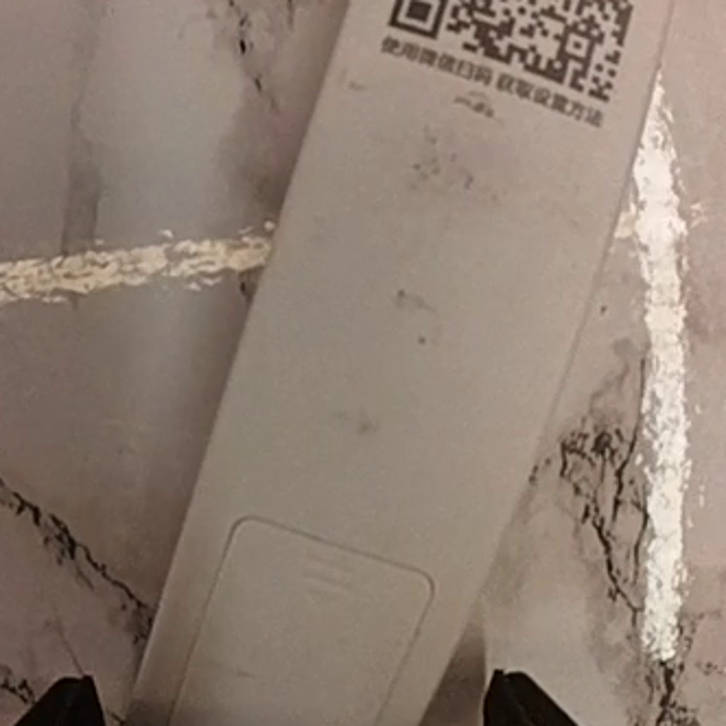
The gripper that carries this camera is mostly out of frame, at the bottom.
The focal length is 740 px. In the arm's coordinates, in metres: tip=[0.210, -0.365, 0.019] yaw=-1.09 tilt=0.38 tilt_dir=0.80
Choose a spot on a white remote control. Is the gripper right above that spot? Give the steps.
White remote control: at (458, 186)
Spot straight below the gripper: (292, 716)
Gap right in the picture ≈ 0.020 m
Gap up in the picture ≈ 0.069 m
Picture right, in the arm's axes = (cos(yaw), sin(yaw)) = (cos(-1.09), sin(-1.09)) = (0.462, -0.887)
Picture up, in the arm's axes = (-sin(yaw), cos(yaw)) = (0.887, 0.462)
Move = gap right · picture right + gap up · picture up = 0.020 · (0.462, -0.887) + 0.069 · (0.887, 0.462) = (0.070, 0.014) m
New position = tip + move = (0.210, -0.365) + (0.070, 0.014) = (0.280, -0.351) m
Distance to move = √(0.070² + 0.014²) = 0.071 m
Lined up (within 0.02 m)? 0.071 ≥ 0.02, so no
